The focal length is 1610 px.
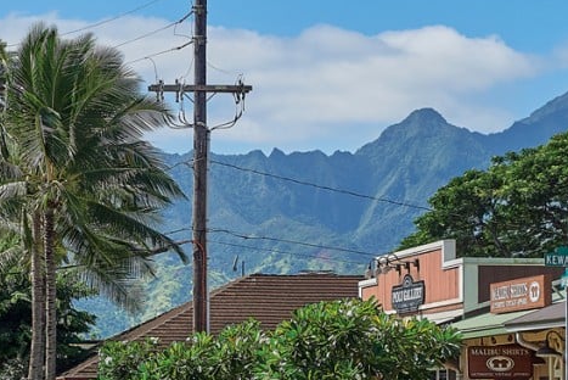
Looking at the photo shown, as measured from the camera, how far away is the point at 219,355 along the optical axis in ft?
96.7

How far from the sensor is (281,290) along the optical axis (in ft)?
195

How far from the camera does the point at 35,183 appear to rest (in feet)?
133

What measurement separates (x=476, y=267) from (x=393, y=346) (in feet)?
28.9

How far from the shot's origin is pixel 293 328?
26.9 meters

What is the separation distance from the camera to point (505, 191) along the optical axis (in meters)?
66.8

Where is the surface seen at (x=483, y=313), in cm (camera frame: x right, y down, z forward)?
(428, 265, 3445)

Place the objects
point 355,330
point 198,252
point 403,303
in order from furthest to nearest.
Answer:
1. point 403,303
2. point 198,252
3. point 355,330

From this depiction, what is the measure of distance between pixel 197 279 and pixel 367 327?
20.9ft

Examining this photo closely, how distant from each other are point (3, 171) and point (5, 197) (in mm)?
1391

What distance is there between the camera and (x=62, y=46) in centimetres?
3998

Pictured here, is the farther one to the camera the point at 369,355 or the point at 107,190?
the point at 107,190

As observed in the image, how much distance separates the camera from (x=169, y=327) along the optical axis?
56.8 meters

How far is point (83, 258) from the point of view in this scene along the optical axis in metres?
42.3

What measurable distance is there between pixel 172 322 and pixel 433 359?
101 ft

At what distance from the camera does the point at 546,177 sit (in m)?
66.0

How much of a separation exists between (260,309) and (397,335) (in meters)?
30.2

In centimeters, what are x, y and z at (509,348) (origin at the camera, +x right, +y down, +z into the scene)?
(441, 311, 3140)

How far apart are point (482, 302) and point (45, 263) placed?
11.9 meters

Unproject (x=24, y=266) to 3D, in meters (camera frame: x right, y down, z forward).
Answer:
(-7.76, 2.28, 48.41)

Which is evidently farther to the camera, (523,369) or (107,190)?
(107,190)

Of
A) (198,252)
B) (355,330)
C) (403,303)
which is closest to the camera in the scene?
(355,330)
